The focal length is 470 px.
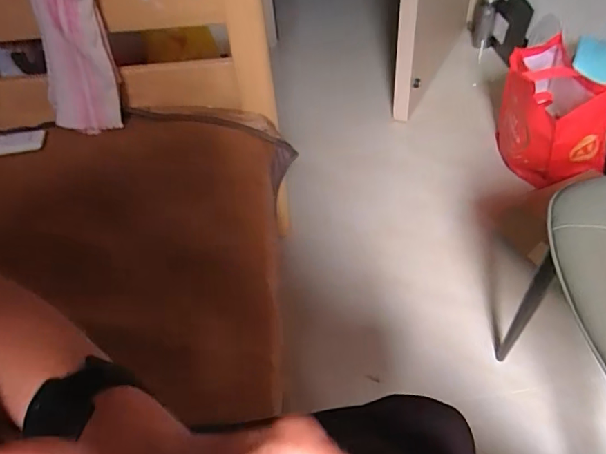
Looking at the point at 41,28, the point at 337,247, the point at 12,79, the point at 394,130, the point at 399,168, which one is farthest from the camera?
the point at 394,130

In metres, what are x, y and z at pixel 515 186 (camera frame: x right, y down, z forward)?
(0.557, -0.105, 1.213)

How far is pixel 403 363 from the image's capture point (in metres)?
0.903

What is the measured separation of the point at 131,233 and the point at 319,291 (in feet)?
1.398

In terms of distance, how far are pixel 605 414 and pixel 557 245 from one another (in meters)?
0.398

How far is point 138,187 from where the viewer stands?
2.547 feet

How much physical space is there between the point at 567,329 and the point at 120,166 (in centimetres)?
82.6

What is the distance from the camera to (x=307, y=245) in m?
1.087

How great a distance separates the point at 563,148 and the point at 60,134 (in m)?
1.043

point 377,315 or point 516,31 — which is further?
point 516,31

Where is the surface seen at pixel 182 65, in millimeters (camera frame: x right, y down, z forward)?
(-220, -295, 884)

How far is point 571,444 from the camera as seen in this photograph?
754 mm

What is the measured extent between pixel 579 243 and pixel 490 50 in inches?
54.10

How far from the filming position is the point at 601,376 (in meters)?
0.769

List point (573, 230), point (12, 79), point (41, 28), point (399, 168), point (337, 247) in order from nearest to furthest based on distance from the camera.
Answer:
1. point (573, 230)
2. point (41, 28)
3. point (12, 79)
4. point (337, 247)
5. point (399, 168)

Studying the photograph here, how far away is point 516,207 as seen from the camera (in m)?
1.132

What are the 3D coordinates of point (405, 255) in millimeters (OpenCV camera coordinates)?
(229, 63, 1039)

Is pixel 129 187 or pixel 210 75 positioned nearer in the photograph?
pixel 129 187

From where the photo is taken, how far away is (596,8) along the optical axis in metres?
1.194

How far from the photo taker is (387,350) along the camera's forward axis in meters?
0.924

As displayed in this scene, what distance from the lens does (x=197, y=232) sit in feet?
2.322

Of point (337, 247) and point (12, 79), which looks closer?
point (12, 79)

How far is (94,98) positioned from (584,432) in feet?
3.265
